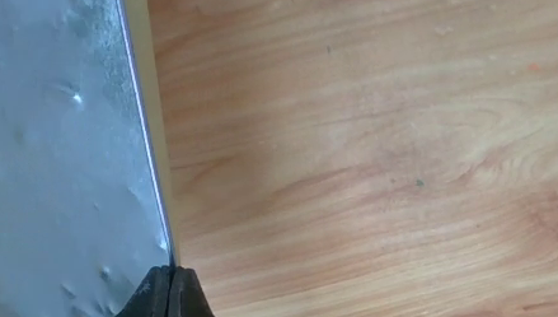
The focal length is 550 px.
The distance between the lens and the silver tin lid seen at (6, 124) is 17.7 cm.
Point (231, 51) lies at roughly 28.7 cm from the camera.
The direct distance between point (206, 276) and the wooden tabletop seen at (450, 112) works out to 15.4 cm.
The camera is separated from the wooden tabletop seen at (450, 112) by 28.8 cm.
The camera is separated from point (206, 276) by 30.6 cm.
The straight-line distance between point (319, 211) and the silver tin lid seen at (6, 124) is 17.1 cm.
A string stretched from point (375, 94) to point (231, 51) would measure 7.6 cm.
